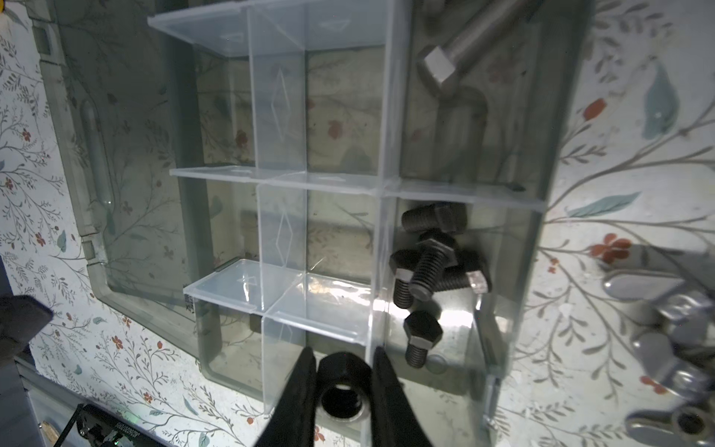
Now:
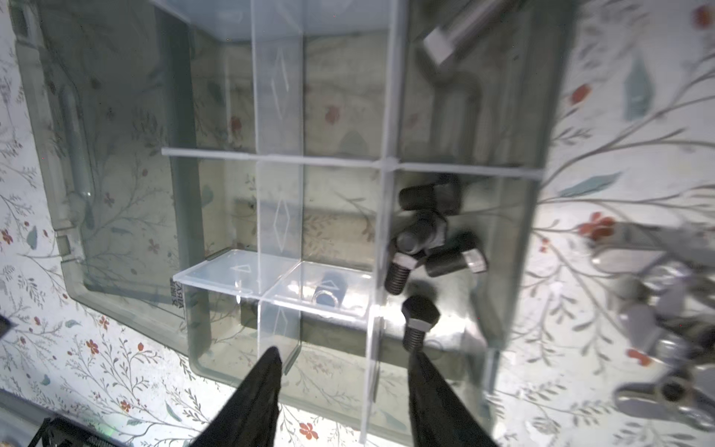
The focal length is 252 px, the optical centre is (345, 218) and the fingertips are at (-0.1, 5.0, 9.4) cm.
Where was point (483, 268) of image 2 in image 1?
[485, 290]
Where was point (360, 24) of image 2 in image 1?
[361, 40]
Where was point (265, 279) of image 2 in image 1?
[268, 296]
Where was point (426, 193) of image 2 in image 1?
[427, 214]
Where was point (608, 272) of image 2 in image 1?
[621, 297]
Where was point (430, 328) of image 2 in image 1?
[432, 346]
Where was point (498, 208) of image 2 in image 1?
[504, 226]
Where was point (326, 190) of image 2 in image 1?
[329, 203]
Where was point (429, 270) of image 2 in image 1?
[432, 286]
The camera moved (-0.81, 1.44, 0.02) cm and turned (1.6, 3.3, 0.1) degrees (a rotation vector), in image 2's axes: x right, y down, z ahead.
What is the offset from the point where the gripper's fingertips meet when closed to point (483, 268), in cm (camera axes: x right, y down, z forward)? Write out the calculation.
In image 1: (485, 290)
Lens distortion: small
Without the rotation = (485, 290) rotated by (-1.6, -3.3, -0.1) degrees = (468, 295)
Shift in y = 295 - 268 = 27 px
Pixels from centre = 295 - 218 = 77 px
Depth = (focal length · move down - pixels from centre · move ahead) / shift = (252 · 1.44 - 77 · 0.02) / 27 = (362.88 - 1.54) / 27 = 361.34 / 27 = 13.4 cm
Right of the camera ≈ 7.4 cm
Down from the camera ≈ 2.5 cm
Offset = (right, down, depth) - fingertips = (7.4, 2.5, 13.4) - (-0.1, 5.0, 9.4) = (7.5, -2.5, 4.0) cm
If I closed now, would that point be between the fingertips? no
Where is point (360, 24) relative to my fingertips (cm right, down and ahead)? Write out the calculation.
In image 1: (361, 40)
Lens distortion: small
Without the rotation = (361, 40) rotated by (-1.6, -3.3, -0.1) degrees = (346, 51)
Shift in y = 51 - 24 = 27 px
Pixels from centre = 51 - 218 = -167 px
Depth = (focal length · move down - pixels from centre · move ahead) / shift = (252 · 1.44 - (-167) · 0.02) / 27 = (362.88 - (-3.34)) / 27 = 366.22 / 27 = 13.6 cm
Right of the camera ≈ 0.9 cm
Down from the camera ≈ -9.8 cm
Offset = (right, down, depth) - fingertips = (0.9, -9.8, 13.6) - (-0.1, 5.0, 9.4) = (1.0, -14.8, 4.2) cm
If I closed now, would that point be between the fingertips? no
